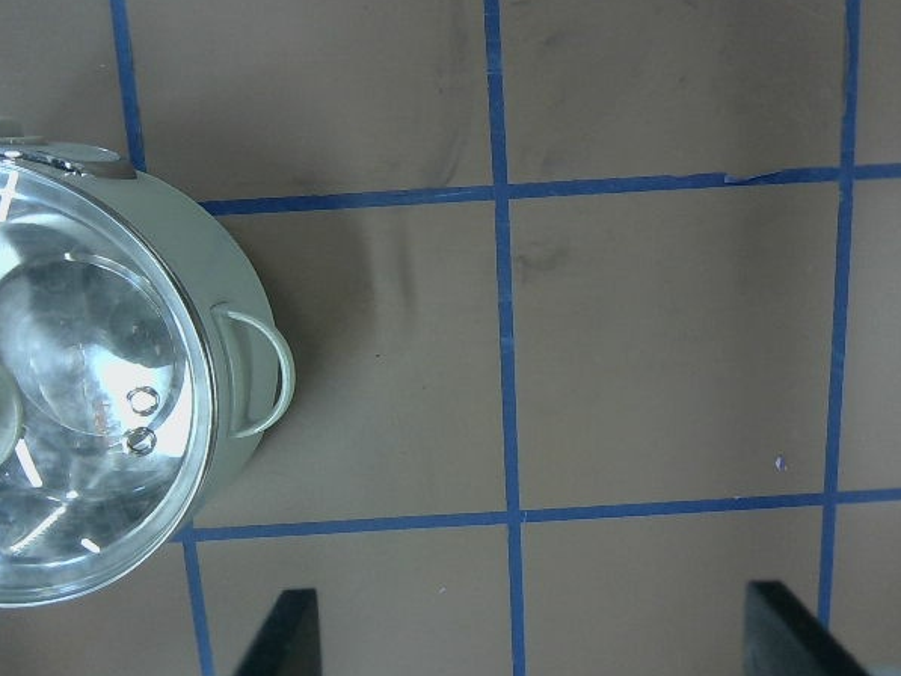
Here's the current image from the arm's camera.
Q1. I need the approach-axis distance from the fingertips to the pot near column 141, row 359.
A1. ~0.279m

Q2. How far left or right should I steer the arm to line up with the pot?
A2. 0.221m left

